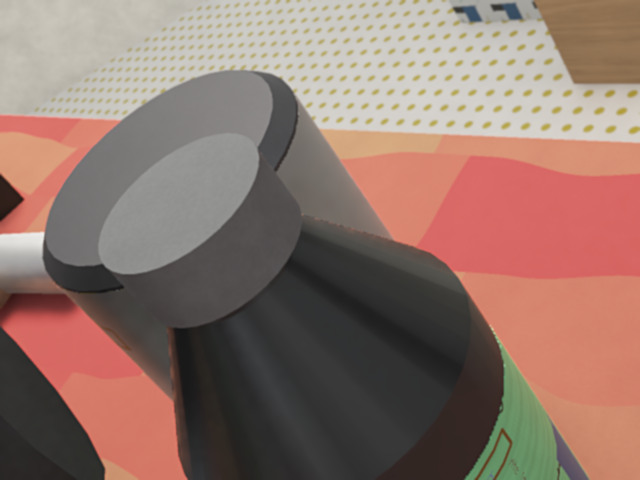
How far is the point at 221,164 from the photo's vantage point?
166 millimetres

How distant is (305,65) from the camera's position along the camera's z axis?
212.1cm

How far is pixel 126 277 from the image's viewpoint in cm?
15.8

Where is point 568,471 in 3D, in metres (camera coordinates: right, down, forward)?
(0.048, 0.044, 0.203)

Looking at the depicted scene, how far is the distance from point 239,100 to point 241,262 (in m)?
0.106

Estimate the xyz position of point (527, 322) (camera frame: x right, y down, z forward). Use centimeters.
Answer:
(6.1, 2.4, 31.2)

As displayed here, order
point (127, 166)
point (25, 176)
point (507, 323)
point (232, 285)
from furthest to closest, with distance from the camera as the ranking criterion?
1. point (25, 176)
2. point (507, 323)
3. point (127, 166)
4. point (232, 285)

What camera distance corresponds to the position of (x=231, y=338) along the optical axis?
0.164 metres

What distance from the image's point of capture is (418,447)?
0.546 feet

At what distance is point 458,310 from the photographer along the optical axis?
0.584 ft

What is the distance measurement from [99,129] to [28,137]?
6.6 cm

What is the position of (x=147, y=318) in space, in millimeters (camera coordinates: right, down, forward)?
(-39, 18, 239)

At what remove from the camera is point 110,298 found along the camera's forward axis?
23.7cm

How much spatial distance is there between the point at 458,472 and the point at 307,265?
0.043 m

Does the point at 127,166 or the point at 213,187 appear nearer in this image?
the point at 213,187

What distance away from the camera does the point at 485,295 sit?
329 millimetres

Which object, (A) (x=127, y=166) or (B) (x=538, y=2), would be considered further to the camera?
(B) (x=538, y=2)

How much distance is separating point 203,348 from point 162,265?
19mm

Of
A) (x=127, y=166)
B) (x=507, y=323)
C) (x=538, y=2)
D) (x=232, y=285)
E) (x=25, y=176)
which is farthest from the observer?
(x=538, y=2)

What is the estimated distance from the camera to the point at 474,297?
0.331 meters

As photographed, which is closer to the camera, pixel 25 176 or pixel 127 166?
pixel 127 166

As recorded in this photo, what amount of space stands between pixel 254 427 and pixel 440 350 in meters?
0.032

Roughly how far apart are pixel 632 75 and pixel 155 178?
4.797 feet
